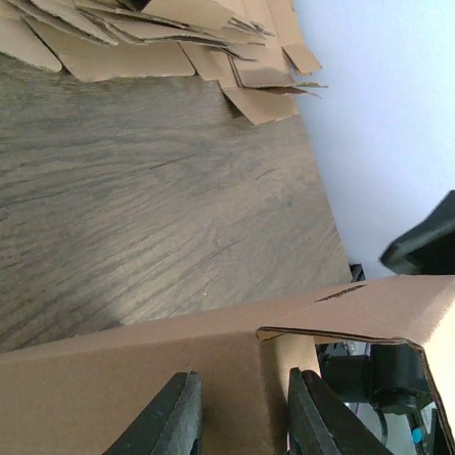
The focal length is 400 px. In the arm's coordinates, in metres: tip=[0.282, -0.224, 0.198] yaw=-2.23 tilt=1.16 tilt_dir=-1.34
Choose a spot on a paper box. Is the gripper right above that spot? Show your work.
Paper box: at (18, 419)
Where the gripper would land: (242, 394)
Gap right in the picture: about -0.002 m
Gap up in the picture: about -0.008 m
Picture right, in the arm's axes = (cos(yaw), sin(yaw)) = (cos(-2.23), sin(-2.23)) = (-0.612, -0.790)
Picture up, in the arm's axes = (-sin(yaw), cos(yaw)) = (0.790, -0.612)
Move = gap right * picture right + gap up * picture up = -0.002 * (-0.612, -0.790) + (-0.008) * (0.790, -0.612) = (-0.005, 0.006) m
Target = tip + move = (0.282, -0.224) + (-0.005, 0.006) = (0.277, -0.218) m
Distance to move = sqrt((-0.005)^2 + 0.006^2) = 0.008 m
Lined up (within 0.02 m)? 0.008 < 0.02, so yes
